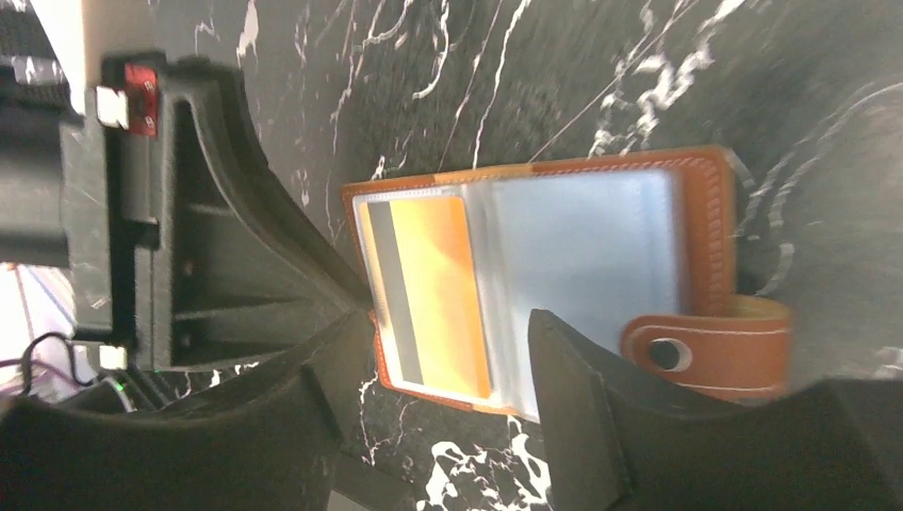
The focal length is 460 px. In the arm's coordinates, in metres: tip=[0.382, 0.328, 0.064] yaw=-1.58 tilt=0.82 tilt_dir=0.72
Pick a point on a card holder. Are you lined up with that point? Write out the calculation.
Card holder: pixel (480, 250)
Going straight down, the gripper lands at: (481, 285)
Gap right in the image ≈ 0.000 m
Gap up in the image ≈ 0.013 m
Image right, in the arm's axes = (cos(yaw), sin(yaw)) = (cos(-1.58), sin(-1.58)) = (-0.009, -1.000)
Image up, in the arm's axes = (-sin(yaw), cos(yaw)) = (1.000, -0.009)
Move = gap right × image right + gap up × image up = 0.000 × (-0.009, -1.000) + 0.013 × (1.000, -0.009) = (0.013, 0.000) m
Target = tip + move = (0.382, 0.328) + (0.013, 0.000) = (0.395, 0.328) m
Distance to move = √(0.013² + 0.000²) = 0.013 m
Lined up (within 0.02 m)? 0.013 < 0.02, so yes
